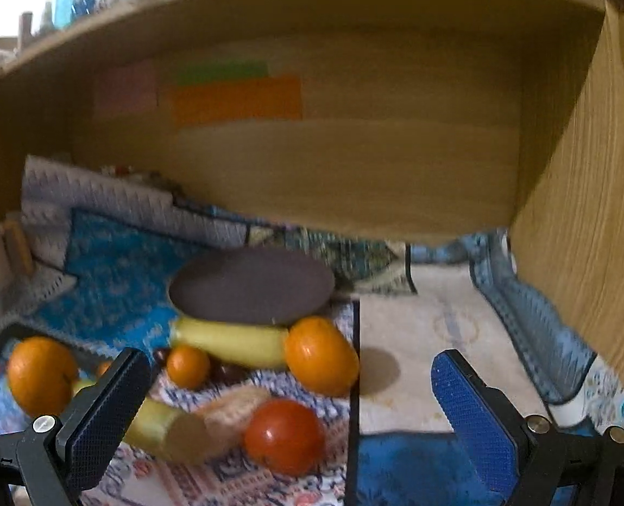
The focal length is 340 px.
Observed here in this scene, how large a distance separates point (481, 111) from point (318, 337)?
0.374 m

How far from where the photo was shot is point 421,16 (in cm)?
29.3

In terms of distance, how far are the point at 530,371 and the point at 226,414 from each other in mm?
273

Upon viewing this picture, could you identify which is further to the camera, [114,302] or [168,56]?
[168,56]

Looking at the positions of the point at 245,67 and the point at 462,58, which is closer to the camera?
the point at 462,58

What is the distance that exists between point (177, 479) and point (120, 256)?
360mm

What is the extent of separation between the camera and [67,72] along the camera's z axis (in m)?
0.373

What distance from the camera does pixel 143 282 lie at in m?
0.406

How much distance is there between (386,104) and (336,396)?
1.194 ft

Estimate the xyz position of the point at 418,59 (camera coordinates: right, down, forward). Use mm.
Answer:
(146, -257, 378)

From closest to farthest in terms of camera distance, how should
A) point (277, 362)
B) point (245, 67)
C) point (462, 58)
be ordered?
point (277, 362)
point (462, 58)
point (245, 67)

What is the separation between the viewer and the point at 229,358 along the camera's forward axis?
265mm

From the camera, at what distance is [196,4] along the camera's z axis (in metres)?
0.233

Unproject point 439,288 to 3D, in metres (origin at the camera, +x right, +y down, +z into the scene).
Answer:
(0.167, 0.046, 0.417)

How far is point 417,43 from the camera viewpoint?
36.8 centimetres

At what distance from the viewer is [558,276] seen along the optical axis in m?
0.289

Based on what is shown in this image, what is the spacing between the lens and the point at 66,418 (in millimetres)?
58

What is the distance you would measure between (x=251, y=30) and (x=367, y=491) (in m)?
0.487

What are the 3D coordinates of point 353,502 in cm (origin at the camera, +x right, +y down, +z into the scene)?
(2.6, 14.0, 14.9)

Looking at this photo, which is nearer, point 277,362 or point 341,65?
point 277,362

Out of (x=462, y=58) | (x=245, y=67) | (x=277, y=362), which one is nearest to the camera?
(x=277, y=362)

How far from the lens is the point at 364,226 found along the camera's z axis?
0.491m

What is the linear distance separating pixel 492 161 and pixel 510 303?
0.195m
